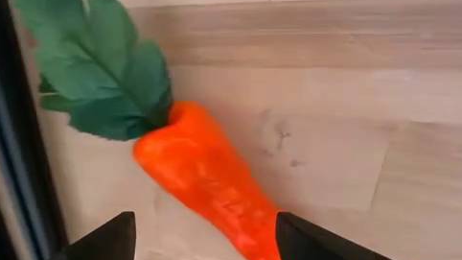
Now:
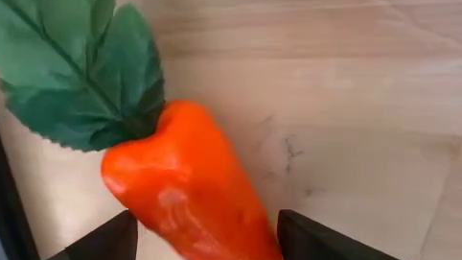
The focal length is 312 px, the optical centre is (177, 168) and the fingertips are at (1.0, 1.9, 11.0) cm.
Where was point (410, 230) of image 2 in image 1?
[363, 190]
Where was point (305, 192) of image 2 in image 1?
[291, 163]
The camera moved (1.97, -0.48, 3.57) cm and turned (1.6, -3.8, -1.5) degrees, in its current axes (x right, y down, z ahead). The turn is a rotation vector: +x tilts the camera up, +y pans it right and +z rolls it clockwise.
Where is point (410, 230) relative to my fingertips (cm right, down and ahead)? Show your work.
In image 1: (363, 190)
Lens distortion: small
With the camera's turn undone = (363, 190) rotated by (-1.6, 3.8, 1.5) degrees = (392, 205)
Disparity in y = 205 − 230 = -25 px
Pixels from centre = 205 − 168 = 37 px
Depth = (focal length × move down − pixels from centre × move ahead) ÷ disparity = (312 × (-0.48) − 37 × 3.57) ÷ (-25) = (-149.76 − 132.09) ÷ (-25) = -281.85 ÷ (-25) = 11.3 cm
Right of the camera ≈ 8.6 cm
Down from the camera ≈ 2.3 cm
Offset = (right, down, depth) − fingertips = (8.6, 2.3, 11.3) − (1.0, 1.9, 11.0) = (7.6, 0.4, 0.3) cm
If I closed now, would that point be between the fingertips? no
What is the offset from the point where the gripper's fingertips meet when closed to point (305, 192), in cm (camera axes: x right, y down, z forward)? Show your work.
In image 1: (291, 163)
Lens distortion: small
With the camera's turn undone = (291, 163) rotated by (-1.6, 3.8, 1.5) degrees = (315, 175)
Disparity in y = 175 − 192 = -17 px
Pixels from centre = 175 − 168 = 7 px
Depth = (focal length × move down − pixels from centre × move ahead) ÷ disparity = (312 × (-0.48) − 7 × 3.57) ÷ (-17) = (-149.76 − 24.99) ÷ (-17) = -174.75 ÷ (-17) = 10.3 cm
Right of the camera = (x − centre x) × depth ÷ focal length = (305 − 177) × 10.3 ÷ 312 = 4.2 cm
Down from the camera = (y − centre y) × depth ÷ focal length = (192 − 168) × 10.3 ÷ 312 = 0.8 cm
Offset = (right, down, depth) − fingertips = (4.2, 0.8, 10.3) − (1.0, 1.9, 11.0) = (3.2, -1.1, -0.7) cm
If I closed now, would that point be between the fingertips? maybe
